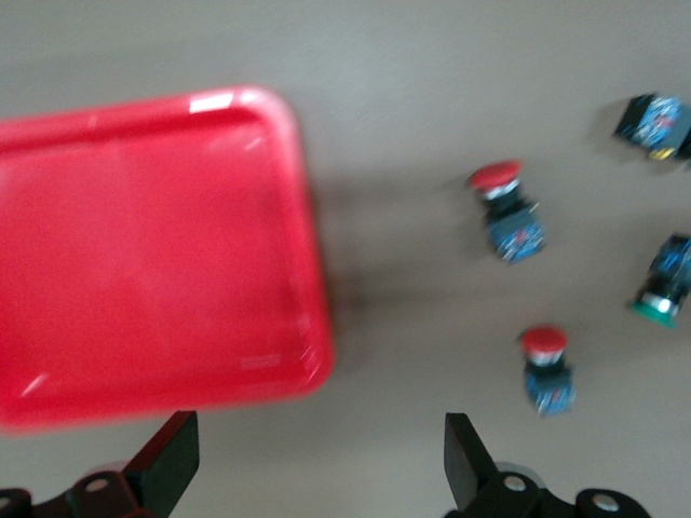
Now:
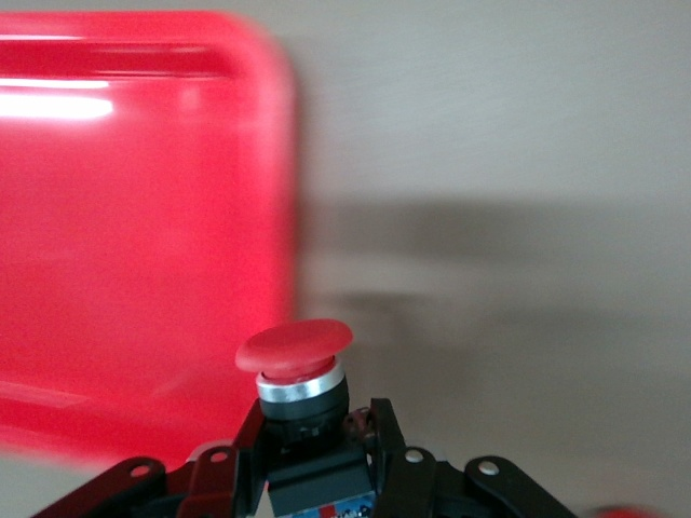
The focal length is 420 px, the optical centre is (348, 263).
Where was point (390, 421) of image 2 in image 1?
on the gripper
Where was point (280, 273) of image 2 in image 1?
[303, 241]
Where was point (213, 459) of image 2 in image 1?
on the gripper
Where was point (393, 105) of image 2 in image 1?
[356, 122]
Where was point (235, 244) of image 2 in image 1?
[269, 229]
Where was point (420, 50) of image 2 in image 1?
[366, 87]
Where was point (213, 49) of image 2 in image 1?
[242, 108]
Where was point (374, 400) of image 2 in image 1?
on the gripper
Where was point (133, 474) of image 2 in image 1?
on the gripper
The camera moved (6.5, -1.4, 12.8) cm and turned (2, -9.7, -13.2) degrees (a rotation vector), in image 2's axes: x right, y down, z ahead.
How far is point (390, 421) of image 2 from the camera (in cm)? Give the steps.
In image 1: it moves with the camera, so can't triangulate
Estimated depth ≈ 14.0 cm
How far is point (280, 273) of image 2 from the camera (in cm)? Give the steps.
In image 1: (303, 241)
Lens distortion: small
With the camera's turn undone = (303, 241) rotated by (-2, 9.7, 13.2) degrees = (378, 254)
Disparity in x = 378 − 280 = 98 px
Pixels from centre = 378 − 348 = 30 px
Depth = (focal length × move right − pixels from centre × move ahead) ÷ disparity = (420 × 6.5 − 30 × 12.8) ÷ 98 = (2730 − 384) ÷ 98 = 2346 ÷ 98 = 23.9 cm
